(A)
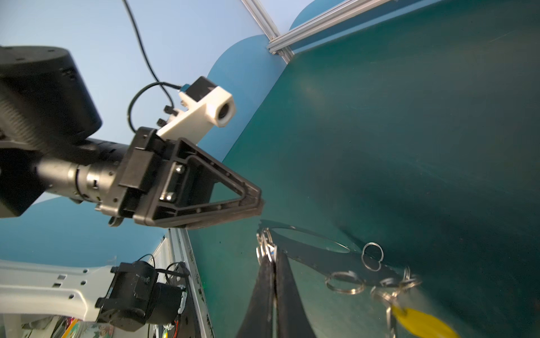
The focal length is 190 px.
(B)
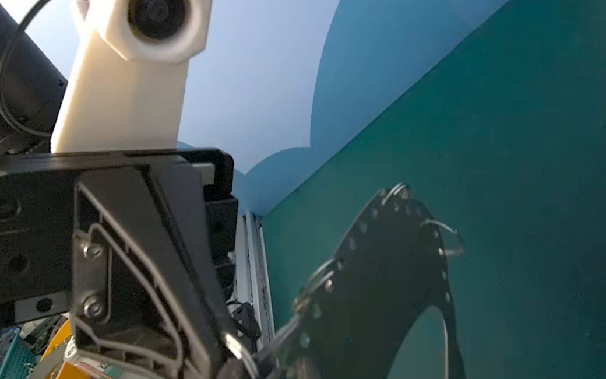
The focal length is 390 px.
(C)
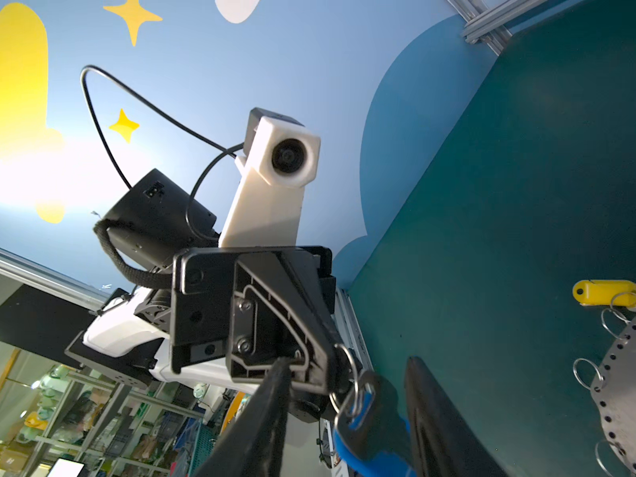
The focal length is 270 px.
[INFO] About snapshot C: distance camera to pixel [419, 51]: 59.3 centimetres.
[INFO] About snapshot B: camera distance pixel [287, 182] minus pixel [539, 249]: 38.2 centimetres.
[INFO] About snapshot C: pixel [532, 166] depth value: 35.8 centimetres.
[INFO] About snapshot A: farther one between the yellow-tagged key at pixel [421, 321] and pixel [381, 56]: Pixel [381, 56].
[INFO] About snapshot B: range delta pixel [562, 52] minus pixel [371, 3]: -15.0 centimetres.
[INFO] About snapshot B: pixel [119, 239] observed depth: 12.3 centimetres.
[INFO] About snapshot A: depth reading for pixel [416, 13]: 40.3 centimetres.
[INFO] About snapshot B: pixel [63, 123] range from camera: 13.2 centimetres.
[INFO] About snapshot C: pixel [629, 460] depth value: 18.4 centimetres.
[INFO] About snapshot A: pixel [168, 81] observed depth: 59.4 centimetres.
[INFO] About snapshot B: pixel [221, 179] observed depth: 18.1 centimetres.
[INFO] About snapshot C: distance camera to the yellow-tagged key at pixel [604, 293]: 22.3 centimetres.
